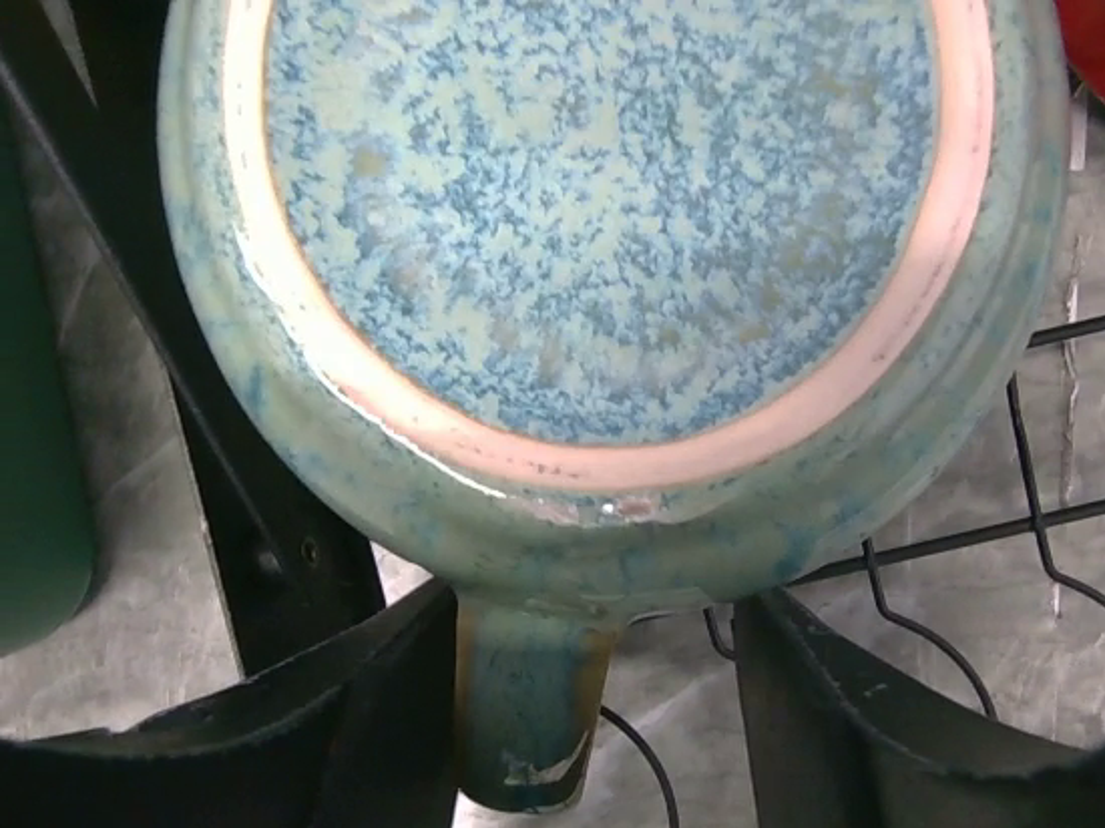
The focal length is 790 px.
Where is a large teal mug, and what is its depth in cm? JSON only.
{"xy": [613, 302], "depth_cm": 7.4}
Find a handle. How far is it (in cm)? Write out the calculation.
Position in the image: (529, 668)
Opposite edges: (456, 699), (595, 721)
Span in pixels = sqrt((595 - 456)^2 + (721 - 699)^2) = 141 px
Real span ≈ 1.9 cm
Depth = focal length * real span / span in pixels = 790 * 1.9 / 141 = 10.6 cm
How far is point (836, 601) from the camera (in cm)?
18.6
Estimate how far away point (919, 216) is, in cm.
7.4
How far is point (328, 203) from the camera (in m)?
0.073
